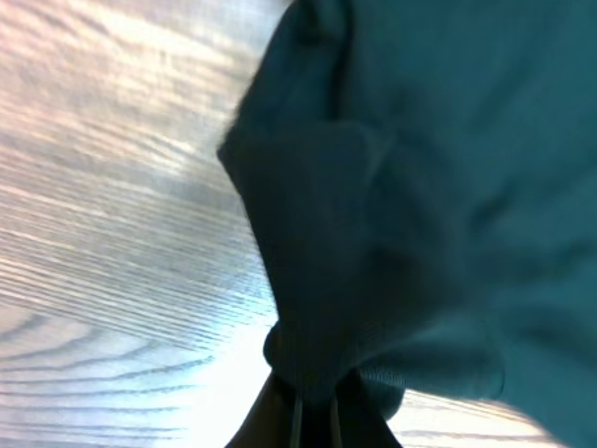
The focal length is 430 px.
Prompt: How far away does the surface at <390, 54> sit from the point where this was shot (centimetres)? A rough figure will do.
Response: 20 centimetres.

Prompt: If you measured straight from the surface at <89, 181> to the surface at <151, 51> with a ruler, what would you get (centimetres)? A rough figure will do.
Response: 7 centimetres.

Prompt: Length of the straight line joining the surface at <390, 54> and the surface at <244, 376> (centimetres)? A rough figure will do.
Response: 19 centimetres.

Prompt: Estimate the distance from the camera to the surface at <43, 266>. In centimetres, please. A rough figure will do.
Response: 23 centimetres.

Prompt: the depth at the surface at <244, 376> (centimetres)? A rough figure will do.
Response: 25 centimetres.

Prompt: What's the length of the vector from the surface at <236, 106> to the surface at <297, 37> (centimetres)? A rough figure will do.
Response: 4 centimetres.

